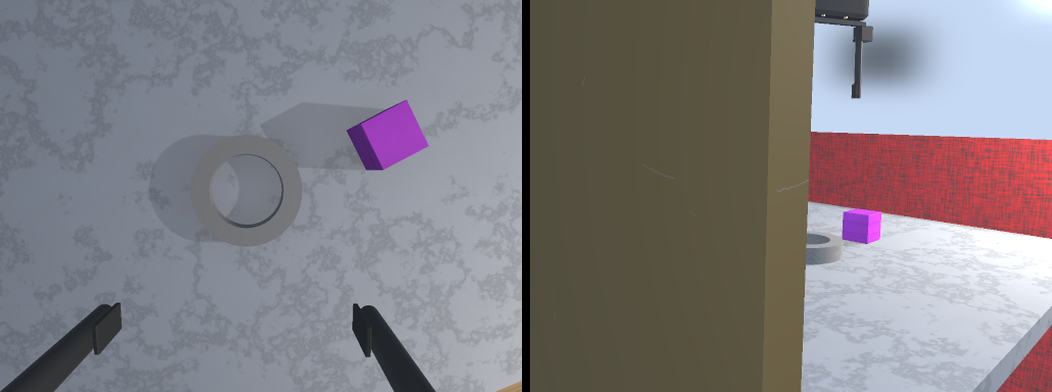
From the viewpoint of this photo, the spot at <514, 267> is 0.38 m away.
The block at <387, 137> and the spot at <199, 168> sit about 0.19 m from each other.
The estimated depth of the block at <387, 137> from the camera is 0.32 m.
